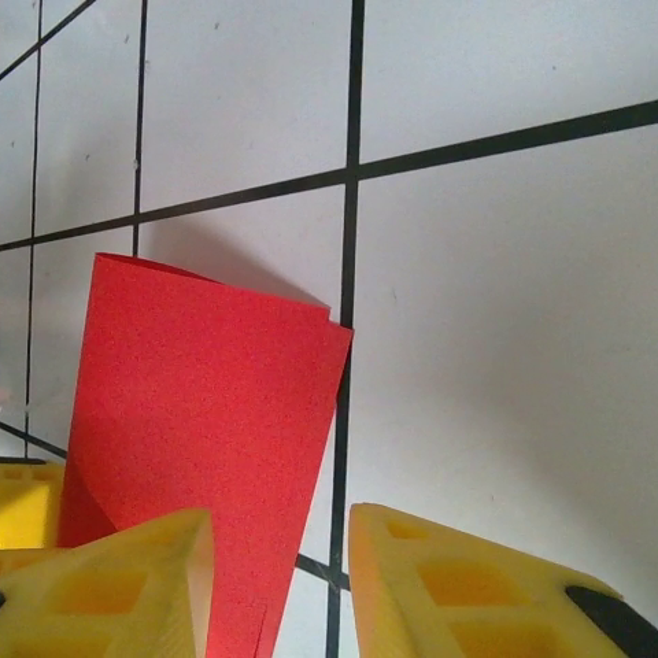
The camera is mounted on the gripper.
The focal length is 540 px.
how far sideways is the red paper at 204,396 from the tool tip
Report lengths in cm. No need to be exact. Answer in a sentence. Centering the tool tip on the red paper at 204,396 calls for a sideways translation of 2 cm to the left.
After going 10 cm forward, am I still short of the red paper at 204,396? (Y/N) N.
